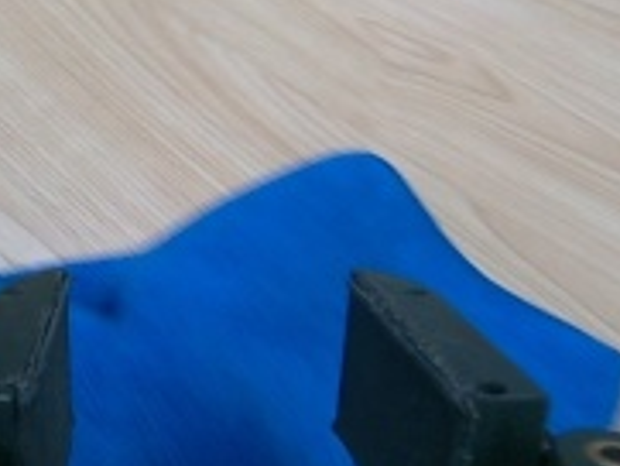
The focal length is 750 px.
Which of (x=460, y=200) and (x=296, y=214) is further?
(x=460, y=200)

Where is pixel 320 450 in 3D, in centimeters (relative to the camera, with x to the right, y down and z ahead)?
(0.2, 4.6, 15.7)

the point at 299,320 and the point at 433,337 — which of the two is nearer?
the point at 433,337

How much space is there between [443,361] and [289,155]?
0.169m

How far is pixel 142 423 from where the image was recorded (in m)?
0.155

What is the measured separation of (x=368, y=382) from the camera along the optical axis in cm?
9.6

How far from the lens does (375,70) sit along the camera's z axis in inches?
10.81

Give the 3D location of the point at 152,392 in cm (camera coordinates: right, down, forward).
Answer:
(-3.5, 3.5, 16.0)

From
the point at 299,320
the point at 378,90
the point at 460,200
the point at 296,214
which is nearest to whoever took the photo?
the point at 299,320

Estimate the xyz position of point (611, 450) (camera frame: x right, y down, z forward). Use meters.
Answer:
(0.026, 0.020, 0.073)

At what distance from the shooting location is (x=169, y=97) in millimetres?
252

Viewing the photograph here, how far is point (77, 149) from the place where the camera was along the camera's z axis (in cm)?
23.2

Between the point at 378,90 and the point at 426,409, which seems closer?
the point at 426,409

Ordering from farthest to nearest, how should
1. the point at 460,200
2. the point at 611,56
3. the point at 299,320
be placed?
the point at 611,56 → the point at 460,200 → the point at 299,320

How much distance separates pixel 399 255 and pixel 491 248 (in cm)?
3.6

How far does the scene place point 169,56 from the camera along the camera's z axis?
264 mm

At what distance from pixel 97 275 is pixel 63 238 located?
0.032m

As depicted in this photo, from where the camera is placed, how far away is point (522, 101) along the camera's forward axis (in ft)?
0.905

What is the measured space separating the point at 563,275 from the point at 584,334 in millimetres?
23

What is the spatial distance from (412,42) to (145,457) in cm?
19.1

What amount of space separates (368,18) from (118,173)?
11.8 centimetres

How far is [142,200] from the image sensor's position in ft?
0.735

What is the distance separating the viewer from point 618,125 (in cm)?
27.5
